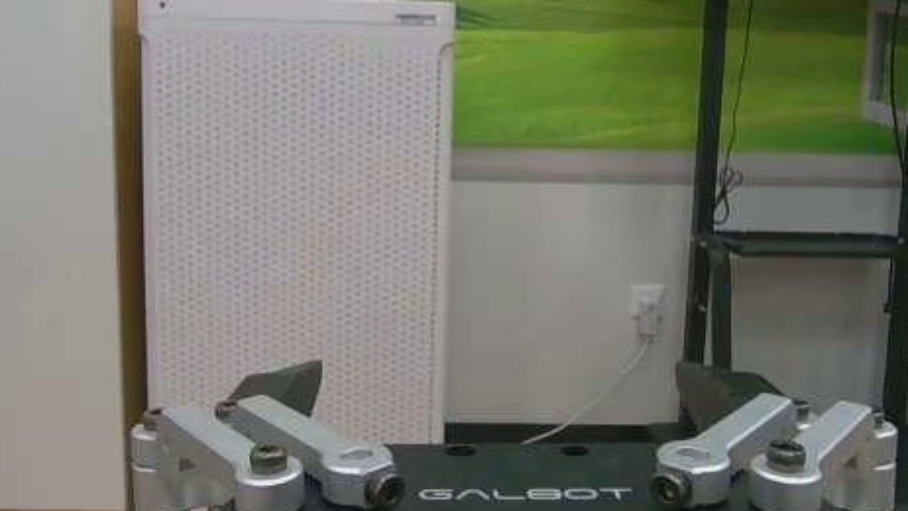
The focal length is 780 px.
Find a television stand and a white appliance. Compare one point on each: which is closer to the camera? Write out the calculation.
Television stand: at (905, 327), depth ≈ 187.9 cm
White appliance: at (297, 209), depth ≈ 140.6 cm
Compare the depths: 140.6 < 187.9
Answer: white appliance
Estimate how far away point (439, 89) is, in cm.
138.7
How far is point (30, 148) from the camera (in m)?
1.41
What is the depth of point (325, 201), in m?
1.41
